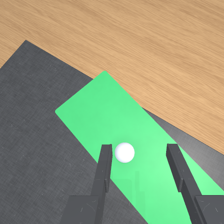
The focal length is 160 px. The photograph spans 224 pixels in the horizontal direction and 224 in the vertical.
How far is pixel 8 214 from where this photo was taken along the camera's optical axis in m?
0.468

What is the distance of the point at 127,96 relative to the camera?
1.729 ft

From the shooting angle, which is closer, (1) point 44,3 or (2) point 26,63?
(2) point 26,63

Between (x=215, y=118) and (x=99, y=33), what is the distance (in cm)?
142.9

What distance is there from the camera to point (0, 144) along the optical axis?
51.9cm

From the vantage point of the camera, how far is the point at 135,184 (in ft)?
1.511

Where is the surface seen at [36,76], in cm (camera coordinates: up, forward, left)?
(12.2, 56.8, 25.5)

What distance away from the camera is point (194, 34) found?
163.0cm

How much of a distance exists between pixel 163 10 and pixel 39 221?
6.750 ft

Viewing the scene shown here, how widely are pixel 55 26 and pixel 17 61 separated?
1412 millimetres

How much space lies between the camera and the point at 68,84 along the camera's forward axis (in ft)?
1.813

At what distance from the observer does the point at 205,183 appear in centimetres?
44.7

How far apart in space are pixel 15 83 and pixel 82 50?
48.36 inches

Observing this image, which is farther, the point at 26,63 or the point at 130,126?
the point at 26,63

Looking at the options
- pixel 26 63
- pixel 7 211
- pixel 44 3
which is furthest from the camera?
pixel 44 3

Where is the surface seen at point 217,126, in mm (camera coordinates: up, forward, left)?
(-134, 1387, -961)

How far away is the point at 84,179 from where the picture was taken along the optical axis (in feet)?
1.560
